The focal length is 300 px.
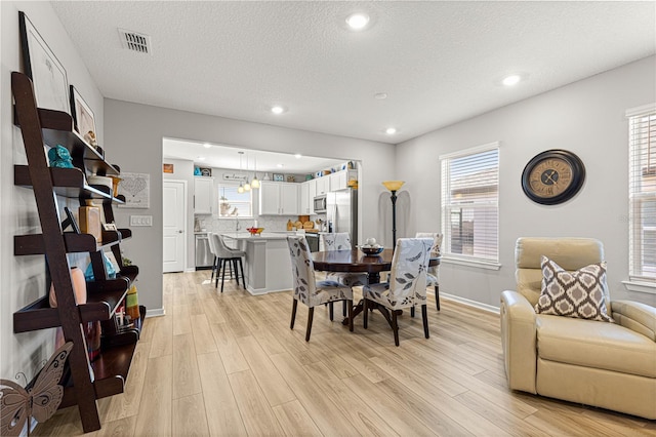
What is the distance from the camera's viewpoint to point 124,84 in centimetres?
307

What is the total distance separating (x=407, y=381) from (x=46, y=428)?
84.2 inches

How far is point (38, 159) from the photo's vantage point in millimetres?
1417

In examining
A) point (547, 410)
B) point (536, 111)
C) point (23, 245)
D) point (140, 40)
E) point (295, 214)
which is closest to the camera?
point (23, 245)

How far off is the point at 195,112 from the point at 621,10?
406 centimetres

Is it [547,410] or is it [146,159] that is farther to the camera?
[146,159]

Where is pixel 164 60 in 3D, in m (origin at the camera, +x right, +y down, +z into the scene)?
(-1.41, -1.36, 2.61)

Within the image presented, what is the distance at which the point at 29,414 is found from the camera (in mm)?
1083

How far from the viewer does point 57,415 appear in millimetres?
1750

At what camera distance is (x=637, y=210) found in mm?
2637

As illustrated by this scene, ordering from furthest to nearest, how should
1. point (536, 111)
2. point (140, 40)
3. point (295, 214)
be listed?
point (295, 214) → point (536, 111) → point (140, 40)

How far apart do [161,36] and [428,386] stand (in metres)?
3.18

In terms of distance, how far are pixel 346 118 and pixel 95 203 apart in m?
2.95

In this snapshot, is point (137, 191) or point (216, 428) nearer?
point (216, 428)

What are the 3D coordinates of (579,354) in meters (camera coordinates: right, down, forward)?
(1.47, 0.80, 1.78)

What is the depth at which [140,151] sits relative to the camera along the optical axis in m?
3.55

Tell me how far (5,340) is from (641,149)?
177 inches

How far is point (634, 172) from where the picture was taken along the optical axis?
2.65 meters

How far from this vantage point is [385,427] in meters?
1.66

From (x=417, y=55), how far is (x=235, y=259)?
3964mm

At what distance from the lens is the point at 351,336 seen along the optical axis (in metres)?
2.93

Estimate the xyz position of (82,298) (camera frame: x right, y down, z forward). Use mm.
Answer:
(-1353, 438, 1672)

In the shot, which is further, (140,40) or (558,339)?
(140,40)
